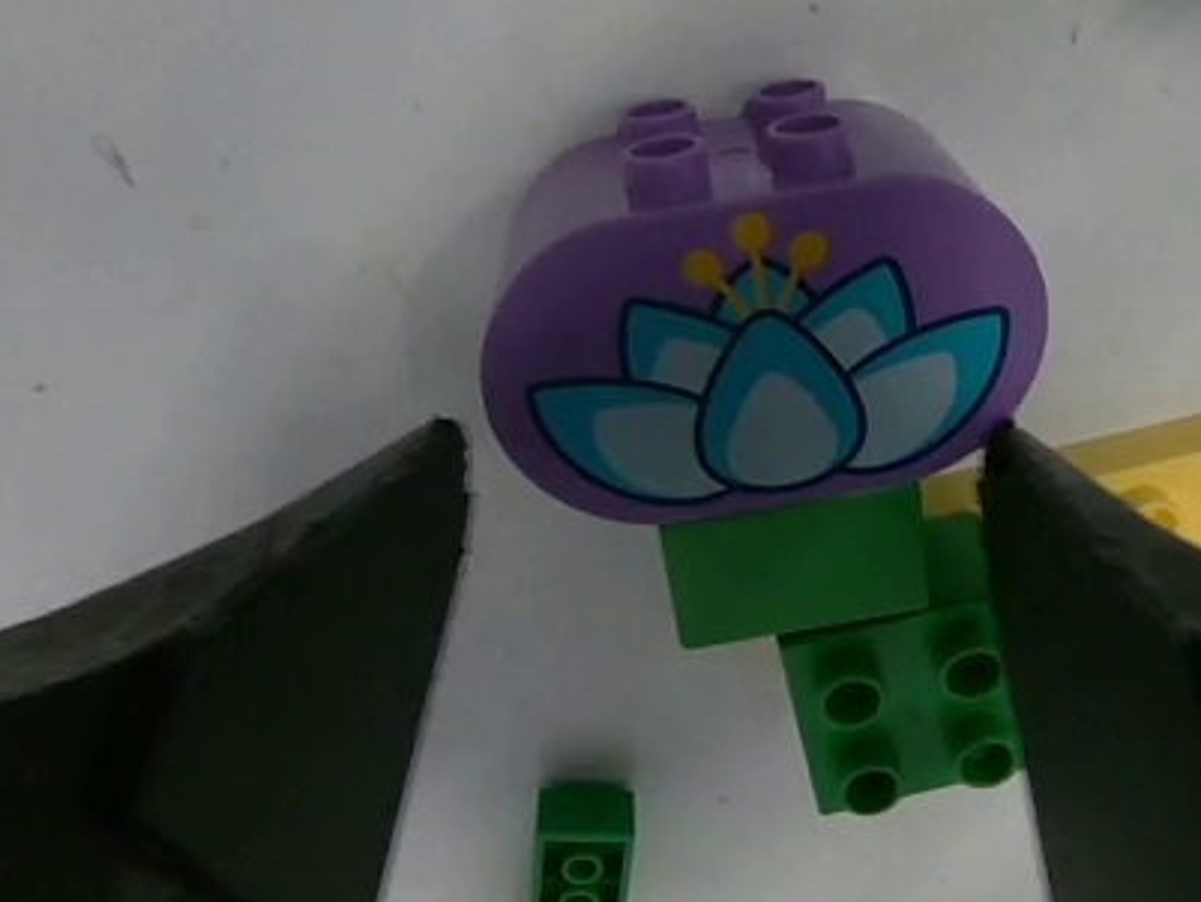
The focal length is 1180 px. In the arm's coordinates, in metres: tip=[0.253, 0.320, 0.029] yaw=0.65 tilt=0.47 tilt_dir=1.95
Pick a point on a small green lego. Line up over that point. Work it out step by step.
Small green lego: at (588, 819)
Spot straight below the gripper: (718, 448)
Gap right in the picture: about -0.022 m
Gap up in the picture: about -0.074 m
Picture right, in the arm's axes = (cos(yaw), sin(yaw)) = (cos(0.65), sin(0.65)) = (0.796, 0.605)
Picture up, in the arm's axes = (-sin(yaw), cos(yaw)) = (-0.605, 0.796)
Move = gap right * picture right + gap up * picture up = -0.022 * (0.796, 0.605) + (-0.074) * (-0.605, 0.796) = (0.027, -0.072) m
Goal = tip + move = (0.253, 0.320) + (0.027, -0.072) = (0.280, 0.248) m
Length of the move = sqrt(0.027^2 + (-0.072)^2) = 0.077 m
Already lined up (within 0.02 m)? 0.077 >= 0.02, so no
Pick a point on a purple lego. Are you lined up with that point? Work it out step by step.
Purple lego: at (768, 307)
Spot straight below the gripper: (718, 448)
Gap right in the picture: about 0.004 m
Gap up in the picture: about 0.026 m
Picture right, in the arm's axes = (cos(yaw), sin(yaw)) = (cos(0.65), sin(0.65)) = (0.796, 0.605)
Picture up, in the arm's axes = (-sin(yaw), cos(yaw)) = (-0.605, 0.796)
Move = gap right * picture right + gap up * picture up = 0.004 * (0.796, 0.605) + 0.026 * (-0.605, 0.796) = (-0.013, 0.023) m
Goal = tip + move = (0.253, 0.320) + (-0.013, 0.023) = (0.240, 0.343) m
Length of the move = sqrt((-0.013)^2 + 0.023^2) = 0.026 m
Lined up (within 0.02 m)? 0.026 >= 0.02, so no
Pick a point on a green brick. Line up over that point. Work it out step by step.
Green brick: at (834, 561)
Spot straight below the gripper: (718, 448)
Gap right in the picture: about 0.012 m
Gap up in the picture: about -0.009 m
Picture right, in the arm's axes = (cos(yaw), sin(yaw)) = (cos(0.65), sin(0.65)) = (0.796, 0.605)
Picture up, in the arm's axes = (-sin(yaw), cos(yaw)) = (-0.605, 0.796)
Move = gap right * picture right + gap up * picture up = 0.012 * (0.796, 0.605) + (-0.009) * (-0.605, 0.796) = (0.015, 0.000) m
Goal = tip + move = (0.253, 0.320) + (0.015, 0.000) = (0.268, 0.320) m
Length of the move = sqrt(0.015^2 + 0.000^2) = 0.015 m
Already lined up (within 0.02 m)? 0.015 < 0.02, so yes
